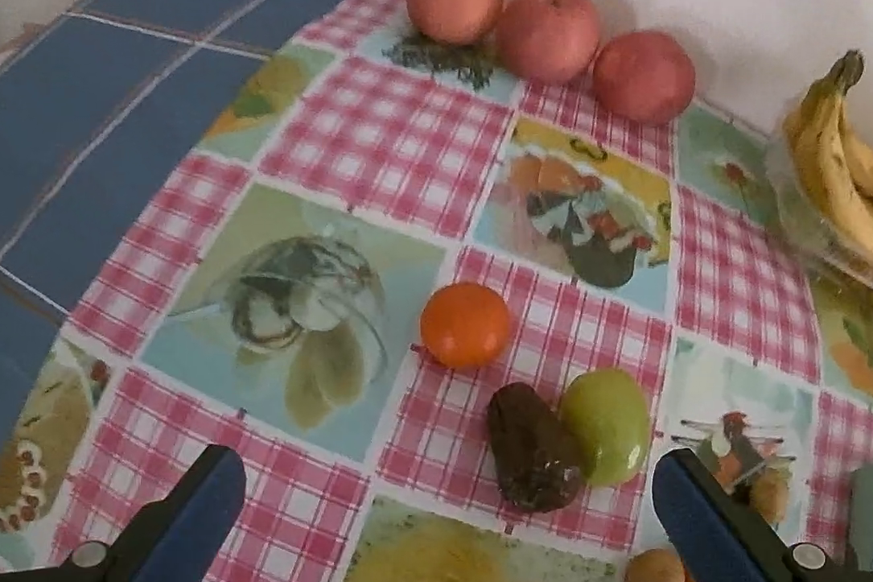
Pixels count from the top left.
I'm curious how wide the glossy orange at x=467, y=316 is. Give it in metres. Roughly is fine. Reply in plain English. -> My estimate is 0.04 m.
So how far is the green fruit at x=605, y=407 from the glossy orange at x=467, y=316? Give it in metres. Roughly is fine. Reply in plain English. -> Looks like 0.07 m.
